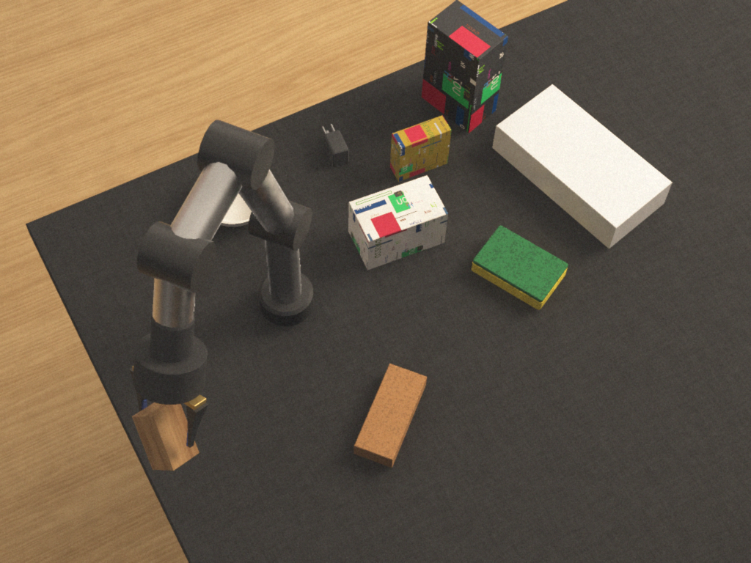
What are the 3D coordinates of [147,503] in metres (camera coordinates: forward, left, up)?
(2.450, 0.444, -0.432)

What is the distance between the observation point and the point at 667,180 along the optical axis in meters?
1.687

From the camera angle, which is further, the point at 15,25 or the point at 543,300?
the point at 15,25

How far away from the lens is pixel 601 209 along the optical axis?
1.661 m

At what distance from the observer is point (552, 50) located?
186.7 centimetres

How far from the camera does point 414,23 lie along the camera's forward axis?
3.094 metres

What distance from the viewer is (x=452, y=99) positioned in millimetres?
1759

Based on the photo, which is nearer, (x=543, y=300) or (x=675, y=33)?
(x=543, y=300)

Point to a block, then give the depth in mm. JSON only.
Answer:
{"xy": [164, 435], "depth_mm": 1323}

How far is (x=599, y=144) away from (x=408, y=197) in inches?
11.21

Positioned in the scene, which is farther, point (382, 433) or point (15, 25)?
point (15, 25)

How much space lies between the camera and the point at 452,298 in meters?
1.647

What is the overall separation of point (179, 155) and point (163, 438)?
5.367ft

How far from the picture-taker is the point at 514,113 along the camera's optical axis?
1.740 meters

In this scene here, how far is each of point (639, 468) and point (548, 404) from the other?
0.134 meters

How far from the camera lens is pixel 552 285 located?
1629 millimetres

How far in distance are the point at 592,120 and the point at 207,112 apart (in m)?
1.400

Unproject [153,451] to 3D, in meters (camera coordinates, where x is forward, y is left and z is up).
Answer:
(1.338, 0.236, -0.181)
